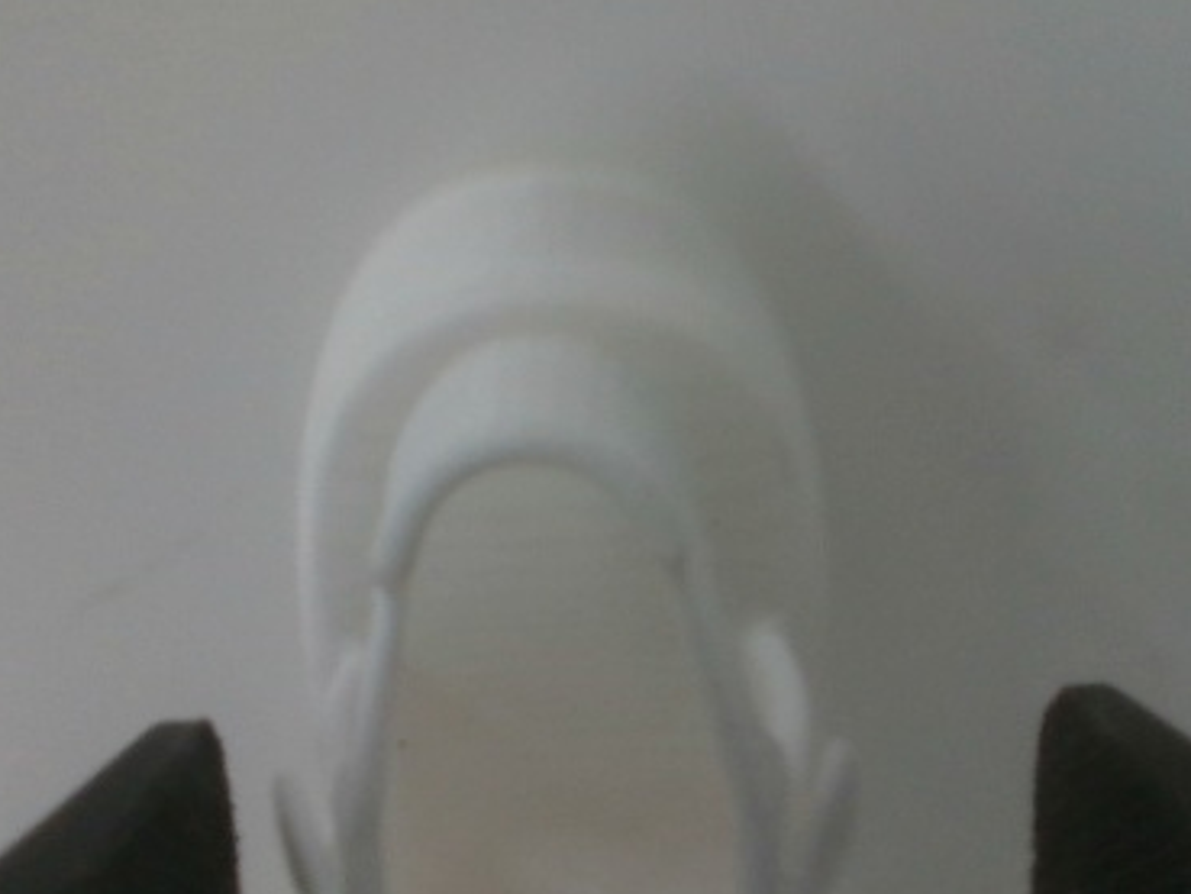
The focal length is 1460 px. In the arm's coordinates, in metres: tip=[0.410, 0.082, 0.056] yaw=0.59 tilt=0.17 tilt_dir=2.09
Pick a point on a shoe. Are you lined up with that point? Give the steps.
Shoe: pixel (553, 637)
Going straight down, the gripper lands at: (644, 618)
Error right in the picture ≈ -0.011 m
Error up in the picture ≈ -0.002 m
Picture right, in the arm's axes = (cos(yaw), sin(yaw)) = (cos(0.59), sin(0.59)) = (0.831, 0.556)
Picture up, in the arm's axes = (-sin(yaw), cos(yaw)) = (-0.556, 0.831)
Move = error right × picture right + error up × picture up = -0.011 × (0.831, 0.556) + (-0.002) × (-0.556, 0.831) = (-0.008, -0.008) m
Target = tip + move = (0.410, 0.082) + (-0.008, -0.008) = (0.402, 0.074) m
Length of the move = √((-0.008)² + (-0.008)²) = 0.011 m
Lined up (within 0.02 m)? 0.011 < 0.02, so yes
